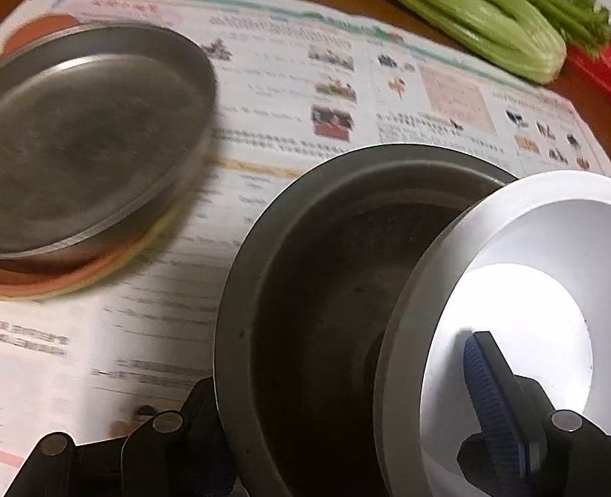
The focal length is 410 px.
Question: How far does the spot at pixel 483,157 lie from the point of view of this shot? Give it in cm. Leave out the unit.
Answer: 26.1

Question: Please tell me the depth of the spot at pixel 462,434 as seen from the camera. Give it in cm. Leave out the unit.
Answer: 10.8

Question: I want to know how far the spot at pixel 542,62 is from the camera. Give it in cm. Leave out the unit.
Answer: 33.2

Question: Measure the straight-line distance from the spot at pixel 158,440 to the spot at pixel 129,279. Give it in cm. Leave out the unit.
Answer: 9.9

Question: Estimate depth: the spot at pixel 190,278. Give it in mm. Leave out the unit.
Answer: 168

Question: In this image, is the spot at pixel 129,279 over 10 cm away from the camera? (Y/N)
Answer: Y

